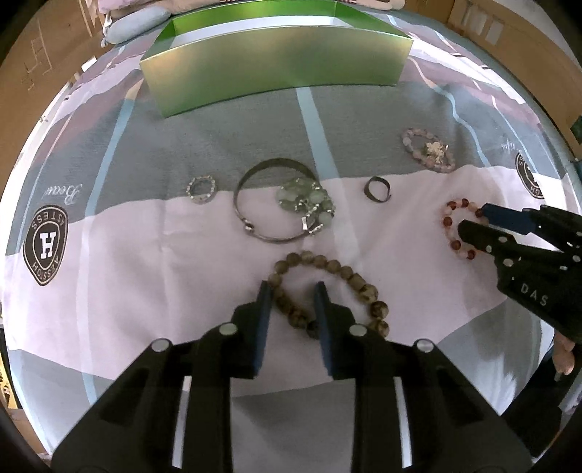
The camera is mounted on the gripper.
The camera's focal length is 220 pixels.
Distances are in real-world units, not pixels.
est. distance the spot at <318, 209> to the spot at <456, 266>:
0.111 meters
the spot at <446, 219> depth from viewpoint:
0.142 meters
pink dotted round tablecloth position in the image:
no pink dotted round tablecloth in this image
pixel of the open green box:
<276, 68>
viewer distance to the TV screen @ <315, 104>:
not visible
